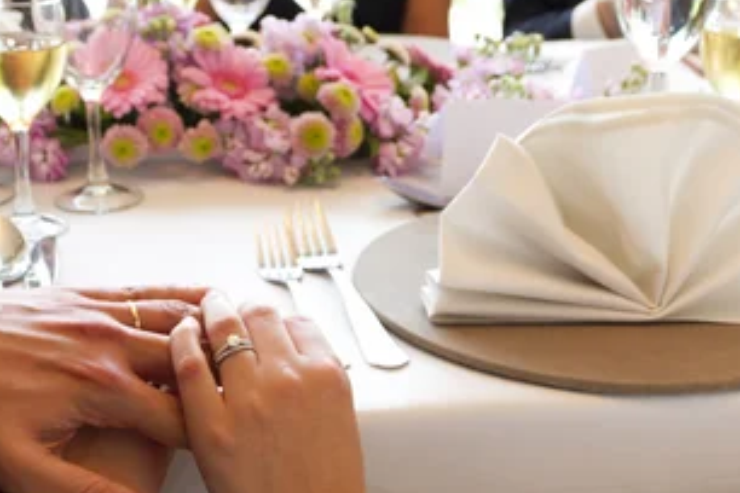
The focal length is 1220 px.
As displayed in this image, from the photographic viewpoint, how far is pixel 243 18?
152 cm

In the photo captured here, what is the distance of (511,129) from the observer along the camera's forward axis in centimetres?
116

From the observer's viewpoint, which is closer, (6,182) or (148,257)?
(148,257)

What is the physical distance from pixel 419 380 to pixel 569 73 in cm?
94

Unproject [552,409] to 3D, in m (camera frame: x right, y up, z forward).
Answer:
(0.12, -0.11, 0.79)

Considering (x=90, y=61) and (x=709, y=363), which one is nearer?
(x=709, y=363)

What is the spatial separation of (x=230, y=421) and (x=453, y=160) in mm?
498

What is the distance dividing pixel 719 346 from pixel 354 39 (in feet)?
1.95

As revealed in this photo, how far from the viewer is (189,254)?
3.26 feet

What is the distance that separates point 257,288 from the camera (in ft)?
3.03

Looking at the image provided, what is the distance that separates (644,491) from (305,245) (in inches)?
13.1

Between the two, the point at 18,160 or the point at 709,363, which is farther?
the point at 18,160

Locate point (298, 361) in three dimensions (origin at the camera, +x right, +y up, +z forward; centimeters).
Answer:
(-4, -7, 74)

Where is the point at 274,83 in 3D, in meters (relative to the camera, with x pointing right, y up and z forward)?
(-0.10, 0.16, 1.21)

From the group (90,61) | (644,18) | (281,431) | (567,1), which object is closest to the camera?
(281,431)

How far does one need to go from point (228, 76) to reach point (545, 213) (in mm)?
445

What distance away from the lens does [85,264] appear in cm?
96

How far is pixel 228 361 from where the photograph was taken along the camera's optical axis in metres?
0.74

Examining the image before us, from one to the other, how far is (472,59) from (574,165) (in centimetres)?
49

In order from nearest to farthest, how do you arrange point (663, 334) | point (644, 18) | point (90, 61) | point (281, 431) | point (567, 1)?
point (281, 431)
point (663, 334)
point (90, 61)
point (644, 18)
point (567, 1)

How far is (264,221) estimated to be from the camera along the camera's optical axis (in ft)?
3.58

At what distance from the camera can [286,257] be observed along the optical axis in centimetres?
97

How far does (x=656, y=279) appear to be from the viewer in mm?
884
